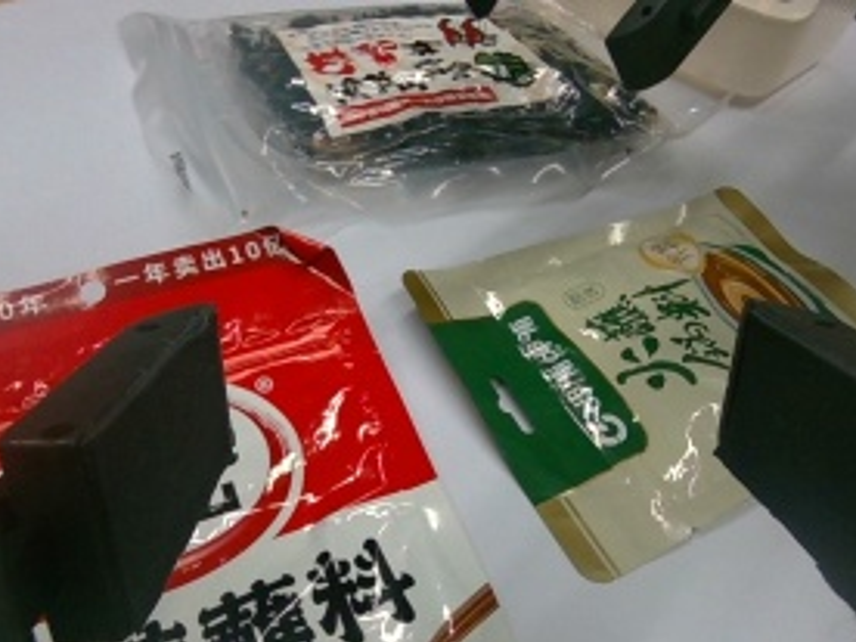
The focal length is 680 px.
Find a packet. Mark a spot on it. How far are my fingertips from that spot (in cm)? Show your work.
Where the fingertips would meet: pixel (463, 343), depth ≈ 10.8 cm
Packet: pixel (383, 110), depth ≈ 30.9 cm
Ahead = object depth - fingertip depth = 30.9 - 10.8 = 20.1 cm
Right of the fingertips ≈ -2.8 cm
Down from the fingertips ≈ -11.6 cm
Distance = √(ahead² + right² + down²) = √(20.1² + (-2.8)² + (-11.6)²) = 23.4 cm
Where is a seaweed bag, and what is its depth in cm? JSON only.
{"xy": [581, 324], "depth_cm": 25.3}
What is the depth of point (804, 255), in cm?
29.9
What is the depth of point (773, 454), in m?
0.092
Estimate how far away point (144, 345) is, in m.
0.088
